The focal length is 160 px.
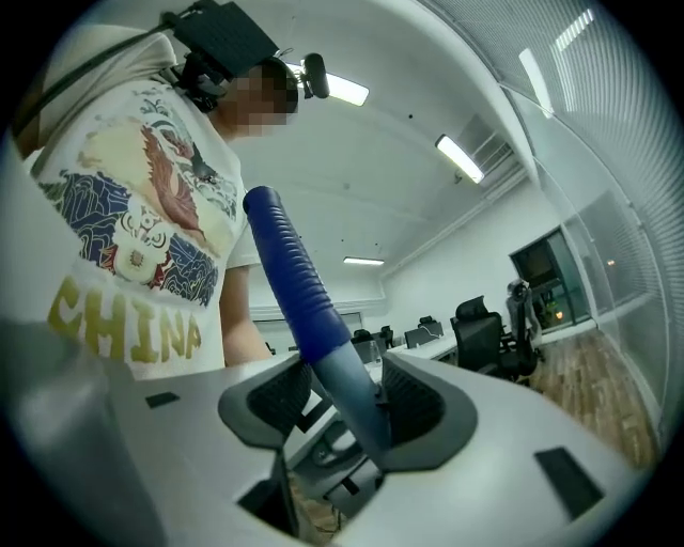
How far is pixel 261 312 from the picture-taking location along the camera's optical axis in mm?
4363

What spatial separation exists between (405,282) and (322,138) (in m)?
4.697

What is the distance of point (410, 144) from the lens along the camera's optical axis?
228.2 centimetres

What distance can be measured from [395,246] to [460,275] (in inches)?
86.90

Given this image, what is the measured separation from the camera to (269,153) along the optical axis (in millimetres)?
2083

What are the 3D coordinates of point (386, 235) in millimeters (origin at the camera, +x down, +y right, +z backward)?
(-1071, 1208, -4597)

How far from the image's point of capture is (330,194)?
3.087 meters

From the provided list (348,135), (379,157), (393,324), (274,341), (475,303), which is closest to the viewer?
(475,303)

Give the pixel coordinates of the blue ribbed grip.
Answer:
(285,267)

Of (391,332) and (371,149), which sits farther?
(391,332)

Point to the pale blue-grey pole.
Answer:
[347, 390]

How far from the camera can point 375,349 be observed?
5.319ft

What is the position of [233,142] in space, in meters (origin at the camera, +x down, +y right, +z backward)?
(-1.972, -1.708, -1.742)

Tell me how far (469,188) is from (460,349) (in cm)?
379.4

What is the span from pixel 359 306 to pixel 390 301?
1228 millimetres

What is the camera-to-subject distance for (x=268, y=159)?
2174mm

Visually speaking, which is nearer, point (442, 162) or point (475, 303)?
point (475, 303)

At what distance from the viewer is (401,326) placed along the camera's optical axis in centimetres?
536.0

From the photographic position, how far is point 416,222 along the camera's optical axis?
4205 millimetres
